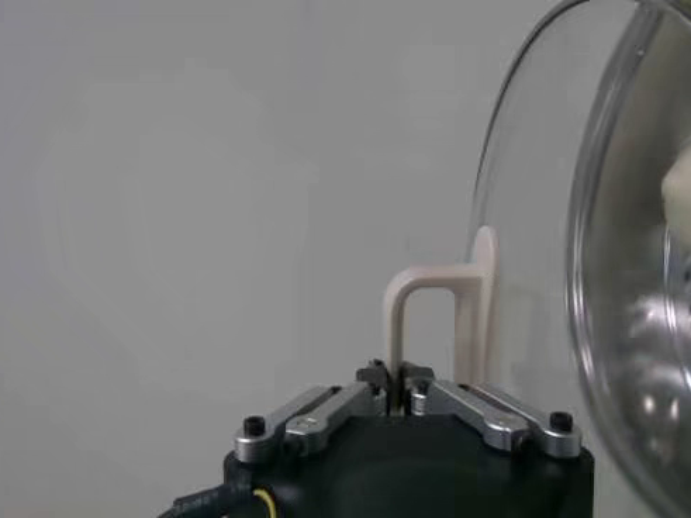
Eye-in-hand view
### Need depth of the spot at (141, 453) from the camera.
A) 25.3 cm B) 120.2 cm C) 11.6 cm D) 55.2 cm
D

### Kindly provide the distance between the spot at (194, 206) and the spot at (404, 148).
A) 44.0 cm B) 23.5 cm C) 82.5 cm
B

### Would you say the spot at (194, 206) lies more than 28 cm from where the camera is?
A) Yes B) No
A

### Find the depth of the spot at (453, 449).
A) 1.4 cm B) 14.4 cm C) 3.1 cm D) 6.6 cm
B

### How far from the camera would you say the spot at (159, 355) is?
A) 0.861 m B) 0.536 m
B

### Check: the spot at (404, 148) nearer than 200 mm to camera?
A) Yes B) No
B

